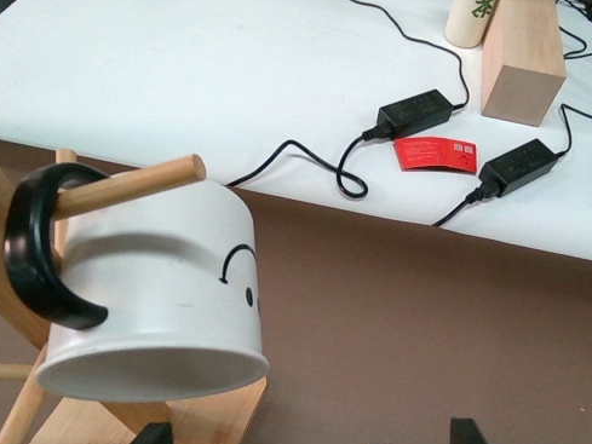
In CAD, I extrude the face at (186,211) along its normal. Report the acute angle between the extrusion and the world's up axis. 23 degrees
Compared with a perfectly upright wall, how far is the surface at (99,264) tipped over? 70 degrees
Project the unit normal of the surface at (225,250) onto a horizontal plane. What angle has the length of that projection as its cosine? 46 degrees
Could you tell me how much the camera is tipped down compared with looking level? 52 degrees
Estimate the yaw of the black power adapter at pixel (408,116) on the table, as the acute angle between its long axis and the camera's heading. 59 degrees
